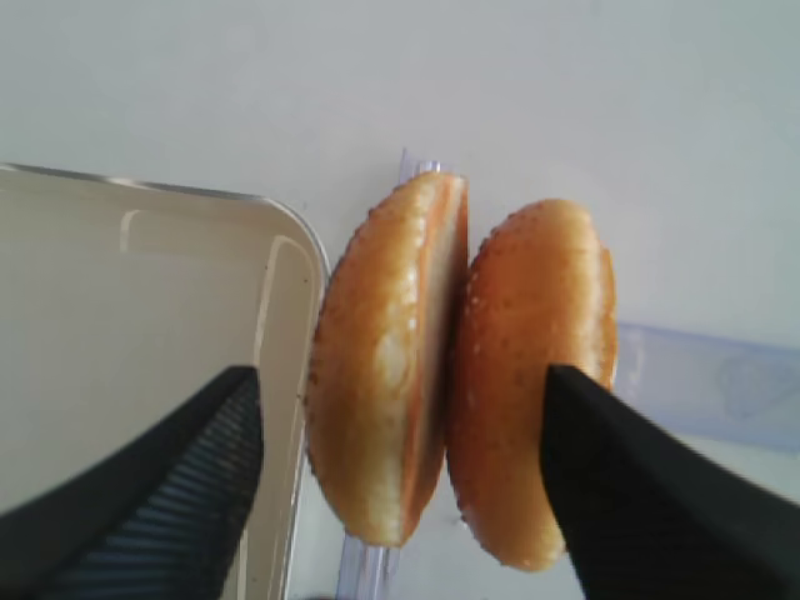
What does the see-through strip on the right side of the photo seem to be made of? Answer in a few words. Clear plastic
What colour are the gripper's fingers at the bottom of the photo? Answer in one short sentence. The gripper's fingers are black.
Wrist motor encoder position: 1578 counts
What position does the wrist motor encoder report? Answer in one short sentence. The wrist motor encoder reports 1578 counts.
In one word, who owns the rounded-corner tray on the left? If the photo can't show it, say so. Unknown
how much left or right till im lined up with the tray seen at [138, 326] Left 10.2 cm.
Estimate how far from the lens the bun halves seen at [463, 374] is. 14.0 cm.
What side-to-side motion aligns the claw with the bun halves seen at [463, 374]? Right 1.4 cm.
